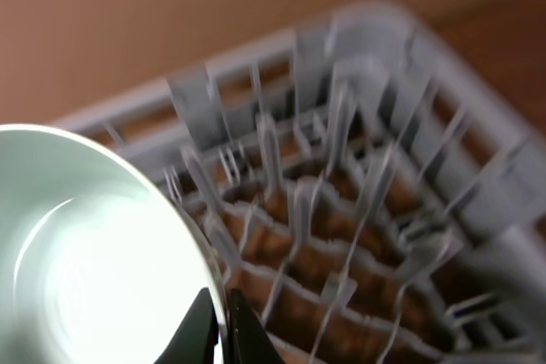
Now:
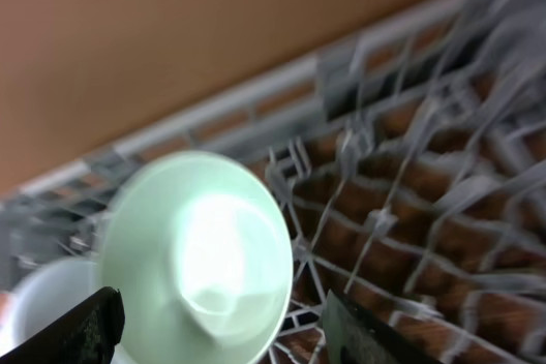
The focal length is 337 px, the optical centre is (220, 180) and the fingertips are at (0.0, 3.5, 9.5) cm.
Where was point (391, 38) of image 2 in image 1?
[234, 69]
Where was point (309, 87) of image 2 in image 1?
[169, 111]
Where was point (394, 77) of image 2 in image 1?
[257, 108]
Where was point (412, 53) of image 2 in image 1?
[262, 86]
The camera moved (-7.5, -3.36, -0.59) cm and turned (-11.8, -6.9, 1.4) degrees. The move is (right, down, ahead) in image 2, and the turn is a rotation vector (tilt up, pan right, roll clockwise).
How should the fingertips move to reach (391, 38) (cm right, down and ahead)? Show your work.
In image 1: (234, 69)
Lens distortion: small
Corrected for the turn = (234, 69) rotated by (11.8, 6.9, -1.4) degrees = (275, -18)
Parallax in x = 275 − 391 = -116 px
Pixels from centre = 275 − 220 = 55 px
Depth = (focal length × move right − pixels from centre × move ahead) / parallax = (337 × (-7.5) − 55 × (-0.59)) / (-116) = (-2527.5 − (-32.45)) / (-116) = -2495.05 / (-116) = 21.5 cm
Right of the camera ≈ 11.0 cm
Down from the camera ≈ -9.2 cm
Offset = (right, down, depth) − fingertips = (11.0, -9.2, 21.5) − (0.0, 3.5, 9.5) = (11.0, -12.7, 12.0) cm
Would closing now pinch that exact spot? no
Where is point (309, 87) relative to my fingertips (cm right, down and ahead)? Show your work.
In image 1: (169, 111)
Lens distortion: small
Corrected for the turn = (169, 111) rotated by (11.8, 6.9, -1.4) degrees = (205, 36)
Parallax in x = 205 − 309 = -104 px
Pixels from centre = 205 − 220 = -15 px
Depth = (focal length × move right − pixels from centre × move ahead) / parallax = (337 × (-7.5) − (-15) × (-0.59)) / (-104) = (-2527.5 − 8.85) / (-104) = -2536.35 / (-104) = 24.4 cm
Right of the camera = (x − centre x) × depth / focal length = (309 − 220) × 24.4 / 337 = 6.4 cm
Down from the camera = (y − centre y) × depth / focal length = (87 − 180) × 24.4 / 337 = -6.7 cm
Offset = (right, down, depth) − fingertips = (6.4, -6.7, 24.4) − (0.0, 3.5, 9.5) = (6.4, -10.2, 14.9) cm
Would closing now pinch that exact spot? no
